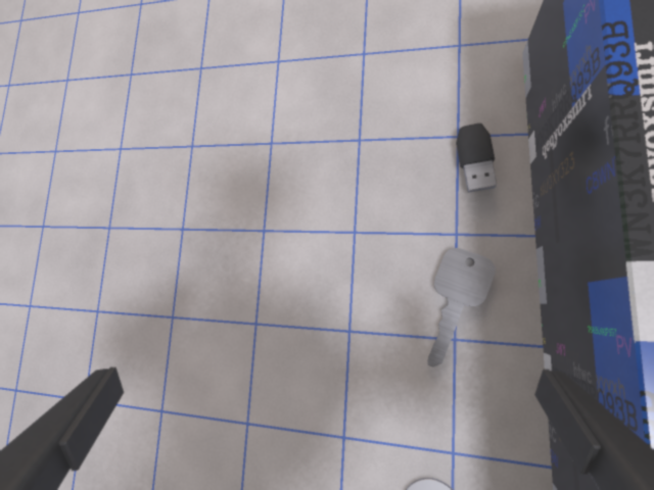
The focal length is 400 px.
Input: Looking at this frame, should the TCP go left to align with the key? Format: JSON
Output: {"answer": false}
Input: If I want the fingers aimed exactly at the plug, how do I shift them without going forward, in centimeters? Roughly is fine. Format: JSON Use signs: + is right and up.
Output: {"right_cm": 7, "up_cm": 2}
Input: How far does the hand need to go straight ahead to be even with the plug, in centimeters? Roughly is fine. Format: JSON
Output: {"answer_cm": 11}
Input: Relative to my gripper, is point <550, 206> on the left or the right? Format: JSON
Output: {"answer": "right"}
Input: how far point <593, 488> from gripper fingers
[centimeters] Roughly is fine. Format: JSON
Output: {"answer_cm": 9}
